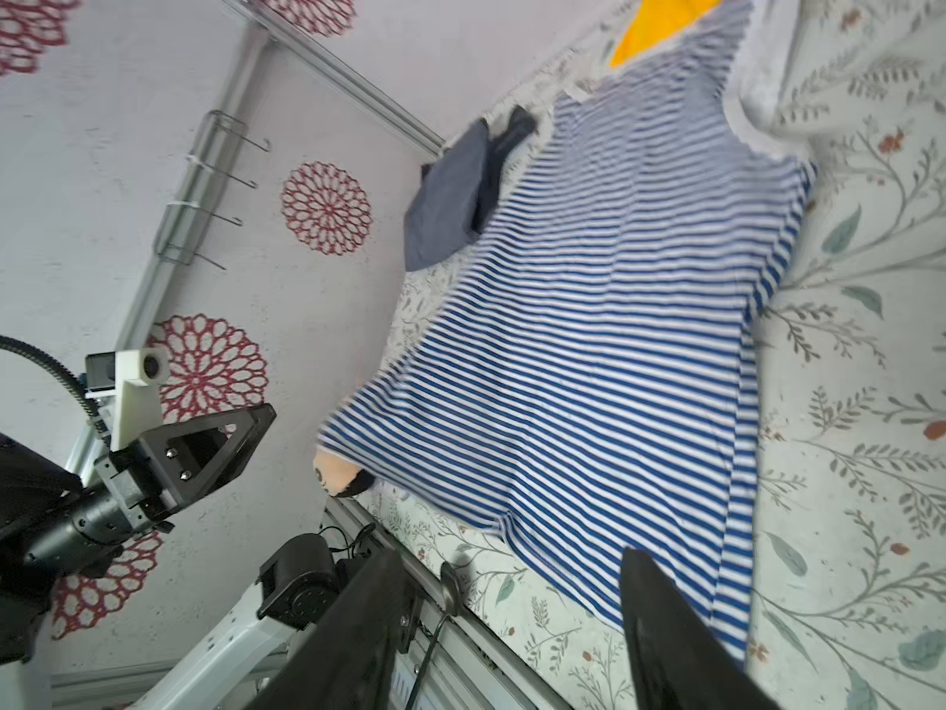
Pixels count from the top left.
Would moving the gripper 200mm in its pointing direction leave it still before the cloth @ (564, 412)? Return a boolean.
True
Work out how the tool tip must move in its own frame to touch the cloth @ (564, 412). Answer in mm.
Right by 52mm, down by 146mm and forward by 270mm
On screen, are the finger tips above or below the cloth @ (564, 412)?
Below
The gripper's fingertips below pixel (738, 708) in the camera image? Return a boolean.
False
